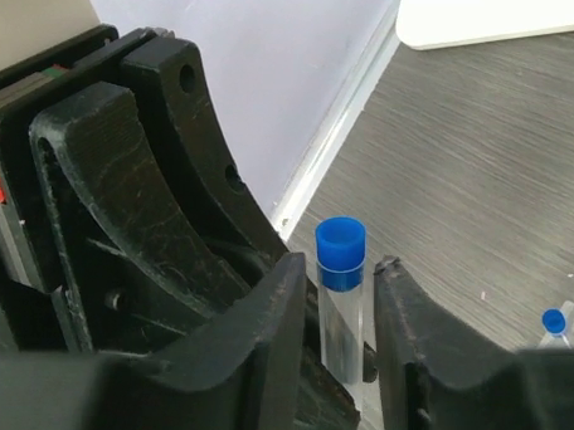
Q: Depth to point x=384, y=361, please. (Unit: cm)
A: 11.9 cm
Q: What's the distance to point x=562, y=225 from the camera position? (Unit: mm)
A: 393 mm
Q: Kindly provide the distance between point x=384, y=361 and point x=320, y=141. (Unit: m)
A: 0.513 m
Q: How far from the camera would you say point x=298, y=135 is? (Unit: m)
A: 0.640 m
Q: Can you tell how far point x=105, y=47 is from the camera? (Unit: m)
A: 0.146 m
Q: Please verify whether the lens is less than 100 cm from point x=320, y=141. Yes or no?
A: yes
